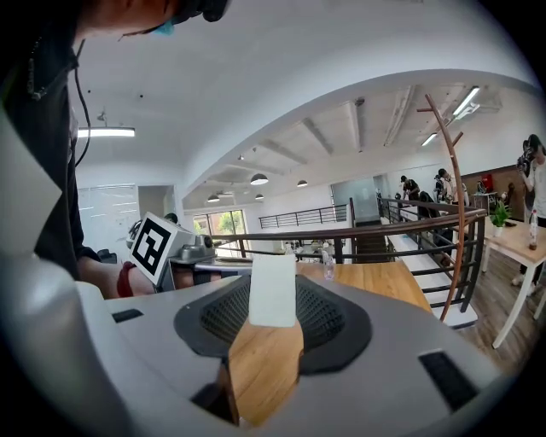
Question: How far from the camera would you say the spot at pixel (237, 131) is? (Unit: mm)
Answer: 1410 mm

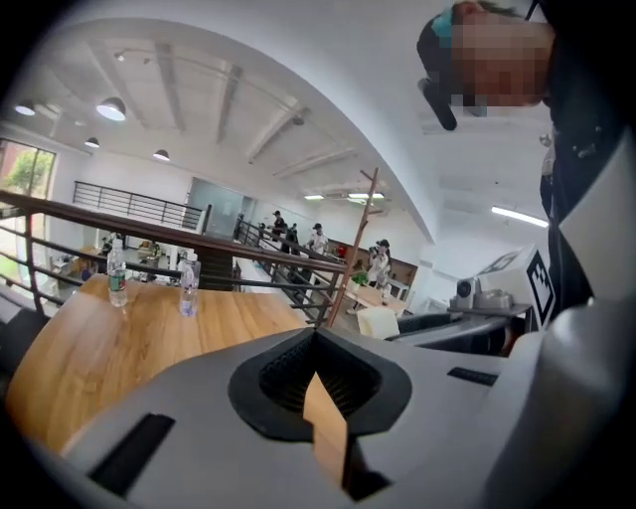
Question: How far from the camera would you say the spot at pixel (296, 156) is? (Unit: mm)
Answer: 3893 mm

